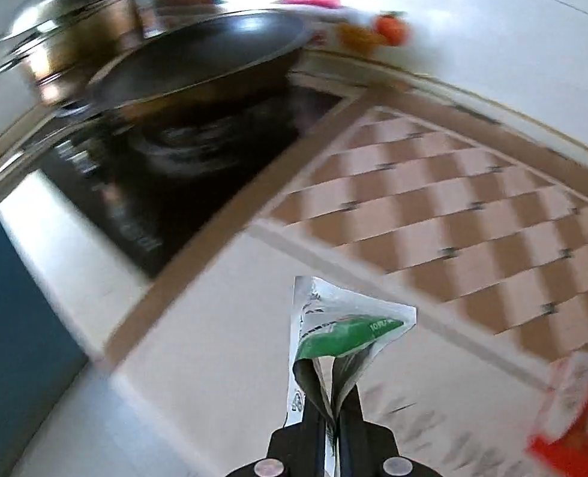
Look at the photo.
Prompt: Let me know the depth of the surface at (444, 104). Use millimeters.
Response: 500 millimeters

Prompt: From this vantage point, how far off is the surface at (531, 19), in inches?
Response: 12.9 inches

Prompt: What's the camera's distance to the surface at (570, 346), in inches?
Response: 10.4 inches

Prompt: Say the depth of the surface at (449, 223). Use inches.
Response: 14.7 inches

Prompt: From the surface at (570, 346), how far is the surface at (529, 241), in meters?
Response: 0.130 meters

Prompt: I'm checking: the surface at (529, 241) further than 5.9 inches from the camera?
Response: Yes

